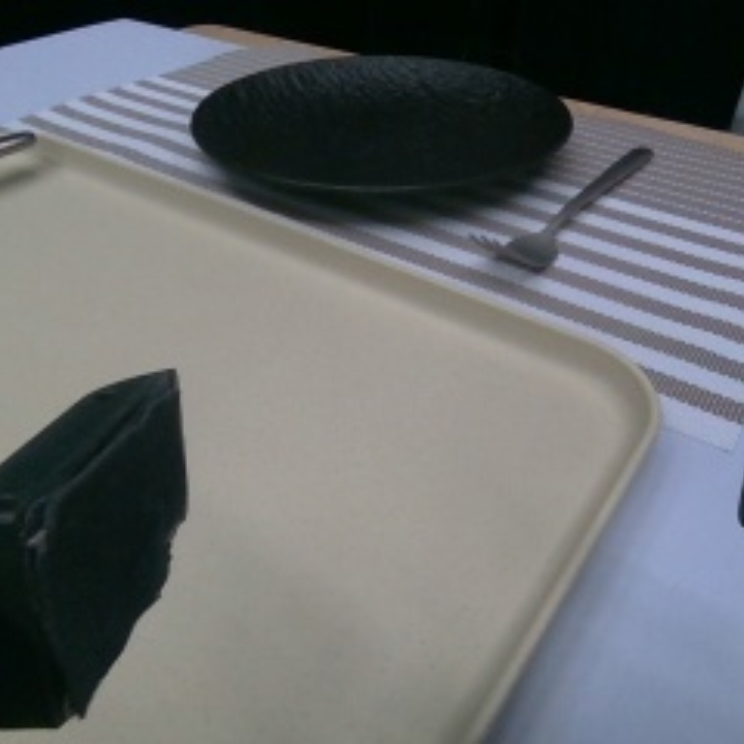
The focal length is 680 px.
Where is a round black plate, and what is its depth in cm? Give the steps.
Position in the image: (348, 122)
Edges: (193, 124), (571, 124)
Size in the image = 571 − 193 = 378 px
Real size ≈ 20.3 cm
Depth = focal length × real size ÷ size in the image = 680 × 20.3 ÷ 378 = 36.5 cm
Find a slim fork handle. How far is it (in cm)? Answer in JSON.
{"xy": [637, 159], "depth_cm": 37.1}
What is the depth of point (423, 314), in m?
0.256
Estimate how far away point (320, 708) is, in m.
0.147
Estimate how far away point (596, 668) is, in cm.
15.7
